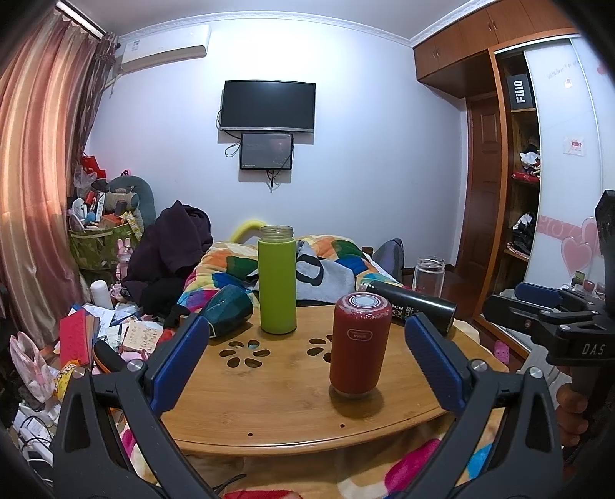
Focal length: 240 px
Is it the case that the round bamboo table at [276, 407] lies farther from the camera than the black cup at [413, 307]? No
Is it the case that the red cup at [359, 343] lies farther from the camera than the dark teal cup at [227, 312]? No
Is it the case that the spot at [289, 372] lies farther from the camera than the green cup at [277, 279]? No
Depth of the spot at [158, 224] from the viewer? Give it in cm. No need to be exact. About 91cm
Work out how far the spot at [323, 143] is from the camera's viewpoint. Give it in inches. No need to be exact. About 71in
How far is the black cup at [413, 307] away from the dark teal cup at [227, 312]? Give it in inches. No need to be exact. About 13in
